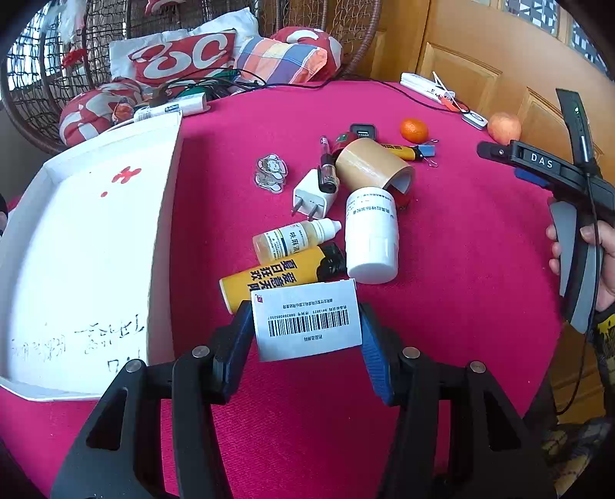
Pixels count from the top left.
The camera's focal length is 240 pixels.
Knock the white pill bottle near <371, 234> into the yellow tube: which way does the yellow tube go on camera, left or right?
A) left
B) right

A

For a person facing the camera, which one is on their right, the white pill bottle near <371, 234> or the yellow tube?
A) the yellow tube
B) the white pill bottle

A

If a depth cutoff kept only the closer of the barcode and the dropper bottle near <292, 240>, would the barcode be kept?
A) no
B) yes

B

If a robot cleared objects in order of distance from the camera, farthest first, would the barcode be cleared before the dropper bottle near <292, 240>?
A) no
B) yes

A

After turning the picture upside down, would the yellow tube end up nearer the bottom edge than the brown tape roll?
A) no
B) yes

A

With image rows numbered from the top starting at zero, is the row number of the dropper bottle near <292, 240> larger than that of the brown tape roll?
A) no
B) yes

B

